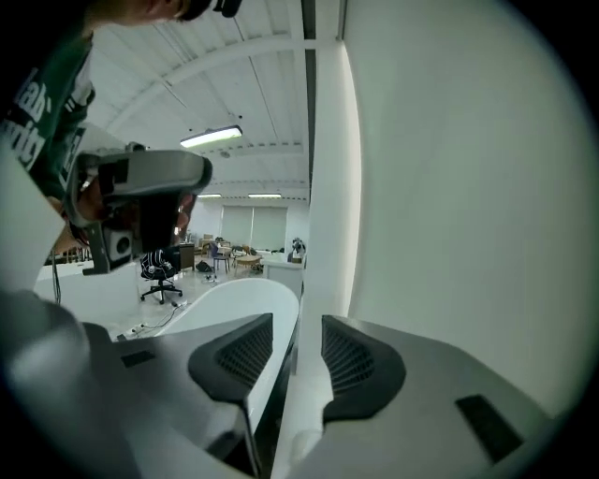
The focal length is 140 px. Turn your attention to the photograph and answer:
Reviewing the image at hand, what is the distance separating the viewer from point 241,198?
412.7cm

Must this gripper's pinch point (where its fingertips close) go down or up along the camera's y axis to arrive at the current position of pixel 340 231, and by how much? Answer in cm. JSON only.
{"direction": "up", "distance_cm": 9.2}

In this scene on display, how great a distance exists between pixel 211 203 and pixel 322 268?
15.806 feet

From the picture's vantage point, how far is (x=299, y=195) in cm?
408.5

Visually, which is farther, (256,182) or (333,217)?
(256,182)

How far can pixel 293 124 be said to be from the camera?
176.0cm

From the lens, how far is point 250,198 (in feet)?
13.54

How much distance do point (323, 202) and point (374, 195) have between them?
0.606 feet

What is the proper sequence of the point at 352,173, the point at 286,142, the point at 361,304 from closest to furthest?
1. the point at 361,304
2. the point at 352,173
3. the point at 286,142

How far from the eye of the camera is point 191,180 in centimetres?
7.5

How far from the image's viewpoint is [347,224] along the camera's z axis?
467 millimetres

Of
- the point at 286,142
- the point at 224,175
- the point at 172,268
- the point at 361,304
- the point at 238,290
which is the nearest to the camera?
the point at 361,304

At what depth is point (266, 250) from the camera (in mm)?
4171

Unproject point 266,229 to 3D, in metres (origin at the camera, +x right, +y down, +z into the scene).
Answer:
(-1.012, -0.402, 4.156)

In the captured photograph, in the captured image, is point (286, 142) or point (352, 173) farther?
point (286, 142)

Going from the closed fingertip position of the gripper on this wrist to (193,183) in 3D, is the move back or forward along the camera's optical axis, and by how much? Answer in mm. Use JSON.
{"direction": "back", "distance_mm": 29}

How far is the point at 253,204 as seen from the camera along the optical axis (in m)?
4.13

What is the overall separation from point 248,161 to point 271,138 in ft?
3.17

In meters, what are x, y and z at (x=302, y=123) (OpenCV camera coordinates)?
(0.035, -1.592, 1.563)

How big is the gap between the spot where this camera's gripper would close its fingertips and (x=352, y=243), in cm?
40.6

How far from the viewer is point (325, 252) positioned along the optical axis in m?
0.48

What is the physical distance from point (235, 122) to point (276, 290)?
241.8 cm

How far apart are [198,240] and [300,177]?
3780 mm

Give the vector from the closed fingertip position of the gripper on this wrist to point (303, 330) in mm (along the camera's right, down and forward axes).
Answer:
(21, 283, 386)

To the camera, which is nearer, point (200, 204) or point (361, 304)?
point (361, 304)

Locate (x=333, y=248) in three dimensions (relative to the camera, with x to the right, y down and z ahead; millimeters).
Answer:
(114, 18, 475)

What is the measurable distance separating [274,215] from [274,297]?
3.40m
